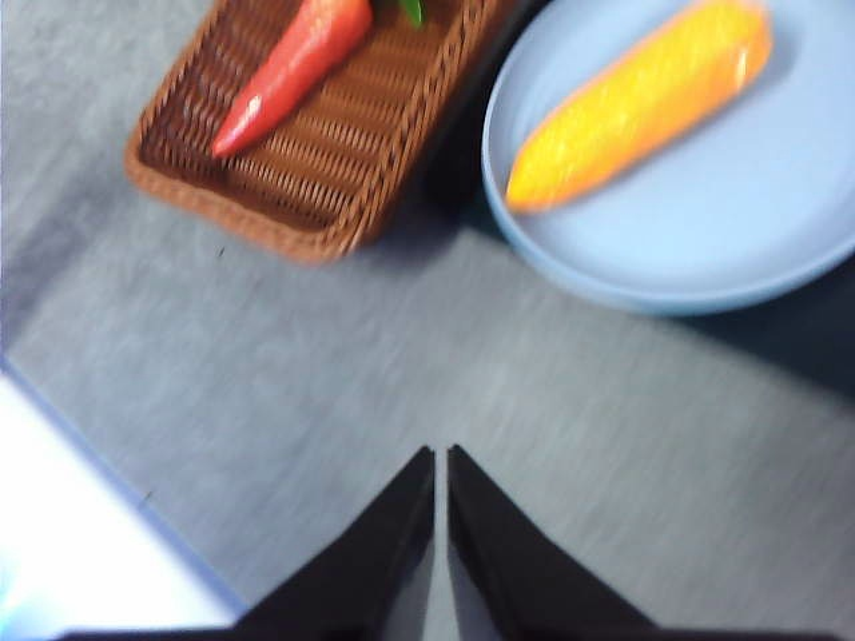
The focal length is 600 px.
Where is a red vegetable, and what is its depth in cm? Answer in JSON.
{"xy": [327, 27], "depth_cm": 36.8}
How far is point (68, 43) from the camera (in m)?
0.557
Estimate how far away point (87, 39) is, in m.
0.548
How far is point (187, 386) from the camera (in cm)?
37.7
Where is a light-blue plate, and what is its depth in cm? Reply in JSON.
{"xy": [738, 214], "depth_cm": 28.4}
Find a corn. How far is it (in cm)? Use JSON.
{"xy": [692, 66], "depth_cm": 27.0}
